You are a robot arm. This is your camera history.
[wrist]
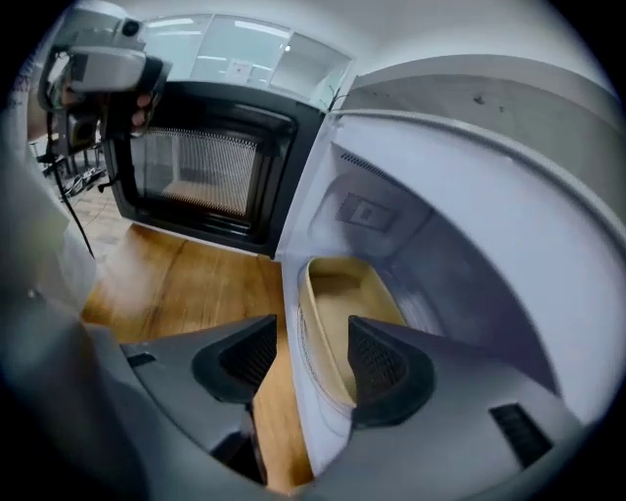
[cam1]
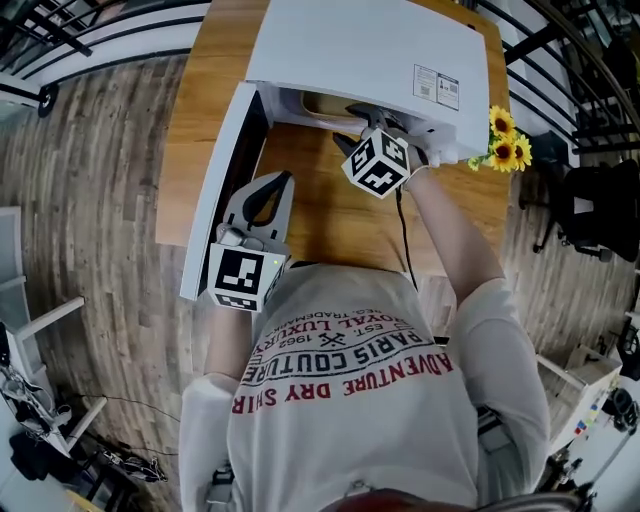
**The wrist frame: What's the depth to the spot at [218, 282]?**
about 200 mm

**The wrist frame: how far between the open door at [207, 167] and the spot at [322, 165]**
about 150 mm

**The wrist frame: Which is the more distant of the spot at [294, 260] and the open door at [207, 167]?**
the spot at [294, 260]

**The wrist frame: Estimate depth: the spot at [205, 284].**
about 189 mm

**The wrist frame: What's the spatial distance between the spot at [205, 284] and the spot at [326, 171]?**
about 227 mm

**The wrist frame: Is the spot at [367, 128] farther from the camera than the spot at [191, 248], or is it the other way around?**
the spot at [191, 248]

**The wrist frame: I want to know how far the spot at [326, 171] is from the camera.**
about 157 mm

